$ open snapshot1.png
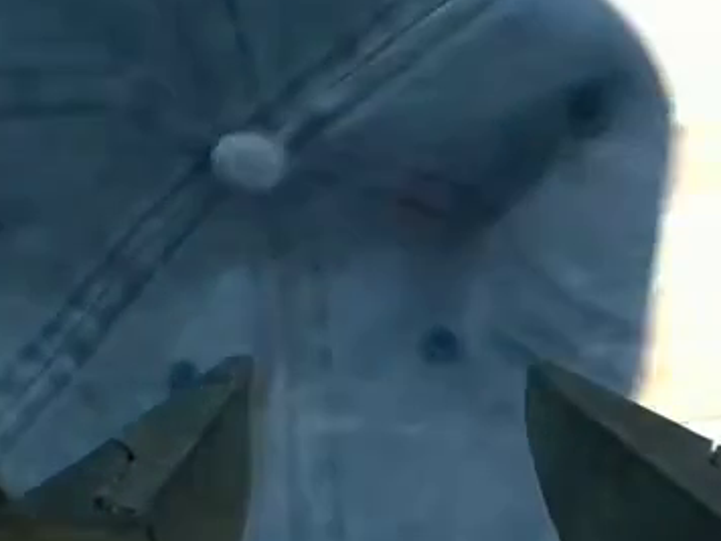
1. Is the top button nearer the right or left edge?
left
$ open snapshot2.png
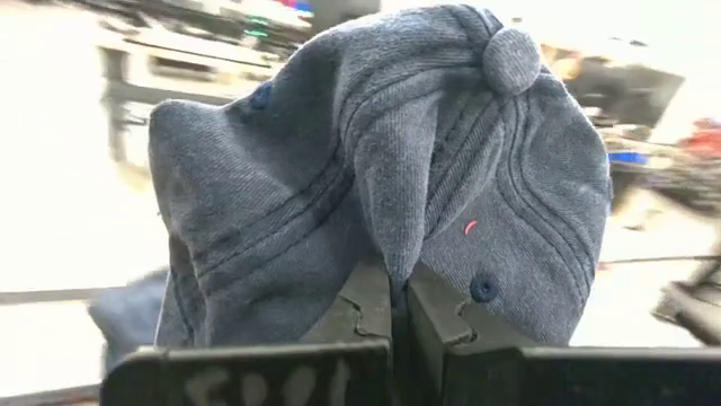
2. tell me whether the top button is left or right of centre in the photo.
right
